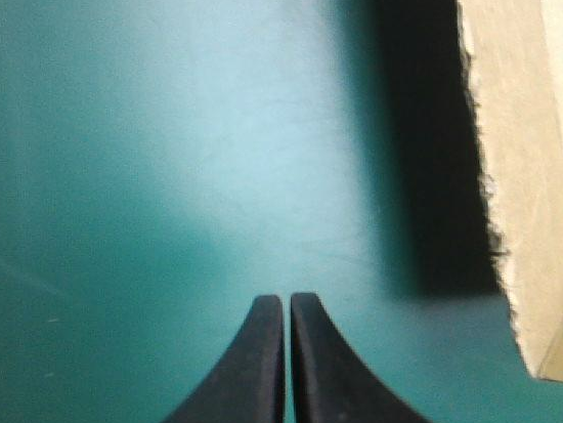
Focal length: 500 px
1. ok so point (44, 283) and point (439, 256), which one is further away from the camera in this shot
Looks like point (439, 256).
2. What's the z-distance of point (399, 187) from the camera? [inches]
Roughly 9.0 inches.
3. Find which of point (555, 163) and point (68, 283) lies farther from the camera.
Point (555, 163), it's more distant.
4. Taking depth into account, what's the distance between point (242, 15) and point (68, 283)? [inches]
About 5.1 inches.
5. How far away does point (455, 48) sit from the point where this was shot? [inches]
Somewhere near 9.1 inches.
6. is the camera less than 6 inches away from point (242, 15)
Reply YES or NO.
NO
